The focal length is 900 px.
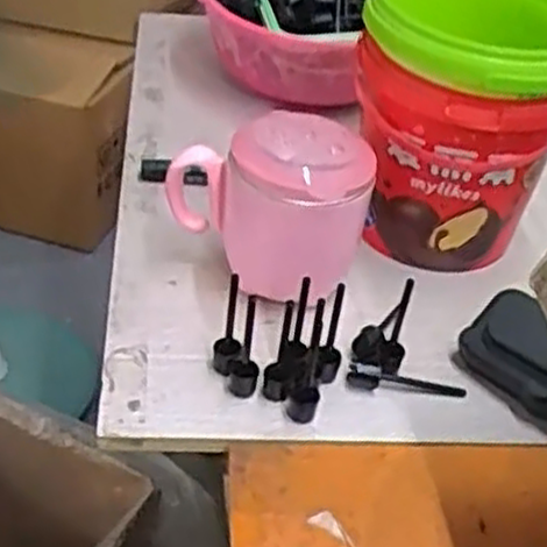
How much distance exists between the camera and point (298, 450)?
43.9cm

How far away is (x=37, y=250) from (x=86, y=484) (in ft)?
2.972

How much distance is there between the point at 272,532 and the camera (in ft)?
1.311

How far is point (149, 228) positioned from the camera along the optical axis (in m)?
0.568

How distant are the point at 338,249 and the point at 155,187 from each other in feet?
0.496

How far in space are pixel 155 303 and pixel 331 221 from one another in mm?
113

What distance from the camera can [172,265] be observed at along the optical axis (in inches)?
21.31

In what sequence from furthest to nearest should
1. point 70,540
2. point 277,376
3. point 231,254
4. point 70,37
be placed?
point 70,37
point 70,540
point 231,254
point 277,376

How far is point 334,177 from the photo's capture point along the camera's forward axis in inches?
18.21

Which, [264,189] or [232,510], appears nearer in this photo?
[232,510]

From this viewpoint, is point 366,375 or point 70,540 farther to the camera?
point 70,540

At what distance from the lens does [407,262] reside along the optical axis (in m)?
0.565

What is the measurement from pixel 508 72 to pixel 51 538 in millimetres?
723

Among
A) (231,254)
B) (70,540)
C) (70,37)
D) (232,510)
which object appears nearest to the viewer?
(232,510)

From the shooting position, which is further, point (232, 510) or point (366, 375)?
point (366, 375)

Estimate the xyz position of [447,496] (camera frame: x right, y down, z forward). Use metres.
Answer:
(0.083, 0.106, 0.426)

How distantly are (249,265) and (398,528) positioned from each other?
0.184m

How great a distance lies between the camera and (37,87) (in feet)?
4.908

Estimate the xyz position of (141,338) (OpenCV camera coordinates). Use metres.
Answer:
(-0.072, 0.035, 0.490)

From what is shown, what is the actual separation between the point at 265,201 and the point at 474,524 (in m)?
0.198

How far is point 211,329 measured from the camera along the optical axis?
485mm

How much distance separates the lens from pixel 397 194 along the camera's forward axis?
0.536 m

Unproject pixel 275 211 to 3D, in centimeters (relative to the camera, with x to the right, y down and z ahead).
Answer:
(0.1, -3.4, 49.4)
